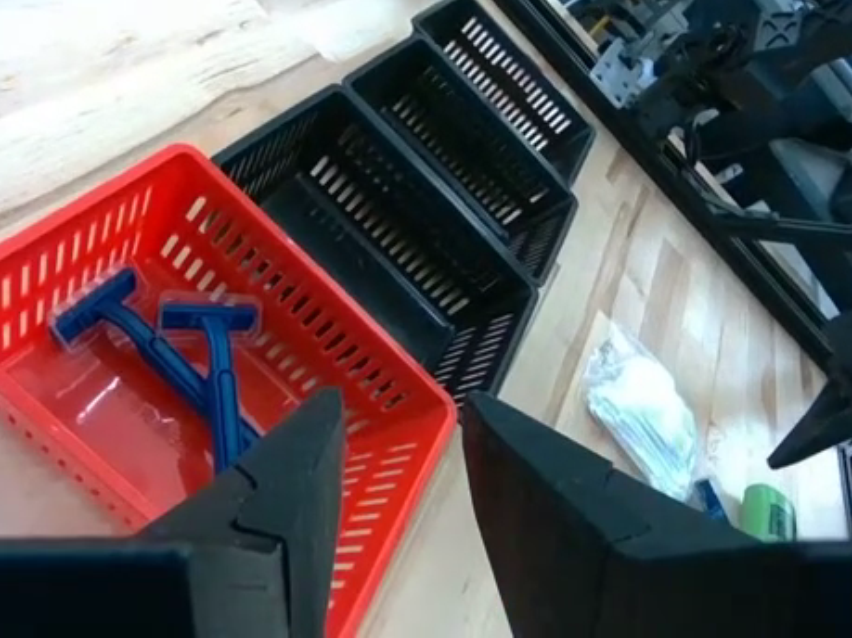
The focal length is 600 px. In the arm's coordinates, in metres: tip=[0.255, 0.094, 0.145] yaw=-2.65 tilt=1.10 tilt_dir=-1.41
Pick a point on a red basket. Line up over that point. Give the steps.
Red basket: pixel (179, 371)
Where the gripper would land: (155, 579)
Gap right in the picture ≈ -0.012 m (measured in the arm's xy plane; from this camera angle, the point appears right of the landing spot)
Gap up in the picture ≈ 0.068 m
Picture right, in the arm's axes = (cos(yaw), sin(yaw)) = (cos(-2.65), sin(-2.65)) = (-0.882, -0.472)
Picture up, in the arm's axes = (-sin(yaw), cos(yaw)) = (0.472, -0.882)
Move = gap right · picture right + gap up · picture up = -0.012 · (-0.882, -0.472) + 0.068 · (0.472, -0.882) = (0.043, -0.054) m
Target = tip + move = (0.255, 0.094) + (0.043, -0.054) = (0.298, 0.040) m
Length of the move = √(0.043² + (-0.054)²) = 0.069 m
Lined up to begin with (within 0.02 m)? 0.069 ≥ 0.02, so no
